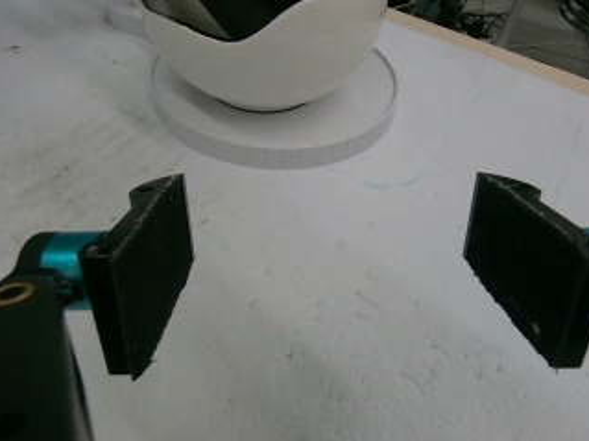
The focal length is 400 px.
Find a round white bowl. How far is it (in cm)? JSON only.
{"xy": [268, 72], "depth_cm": 19.2}
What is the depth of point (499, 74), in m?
0.319
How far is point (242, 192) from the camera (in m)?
0.216
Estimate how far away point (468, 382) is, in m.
0.159
